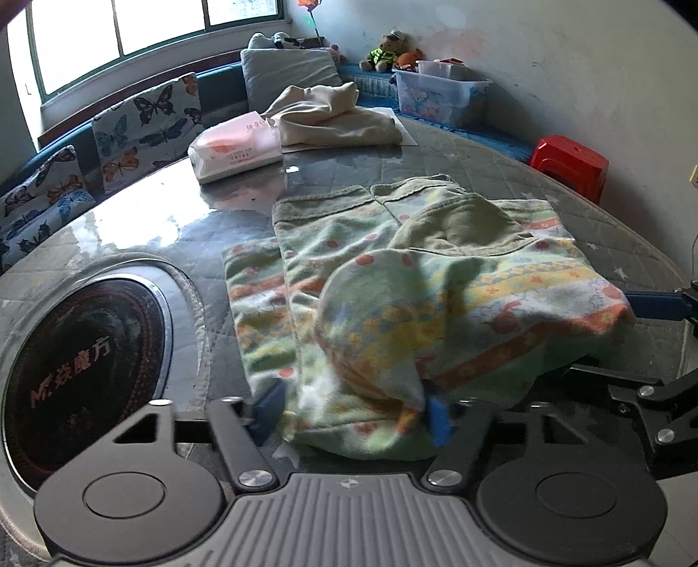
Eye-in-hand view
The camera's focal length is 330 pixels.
depth of the dark round cooktop at <74, 353>
A rough figure will do. Reply in plain English.
Around 22 centimetres.
depth of the patterned garment at <393, 305>
A rough figure will do. Reply in plain English.
Around 15 centimetres.
depth of the point at <448, 138>
A rough figure will do. Reply in plain English.
Around 47 centimetres.
depth of the point at <423, 189>
A rough figure will do. Reply in plain English.
Around 31 centimetres.
depth of the point at <340, 151>
A rough figure will do. Reply in plain English.
Around 43 centimetres.
depth of the point at <511, 257>
A rough figure will do. Reply in plain English.
Around 19 centimetres.
Between the point at <582, 127> and the point at <535, 137>, which is further from where the shot was taken? Reply in plain English.
The point at <535, 137> is more distant.
